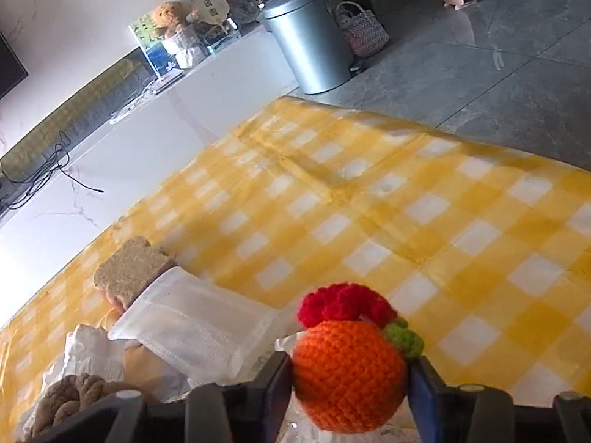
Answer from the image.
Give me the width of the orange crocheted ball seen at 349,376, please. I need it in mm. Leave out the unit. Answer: 32
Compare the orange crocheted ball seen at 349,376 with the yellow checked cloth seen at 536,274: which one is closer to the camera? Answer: orange crocheted ball
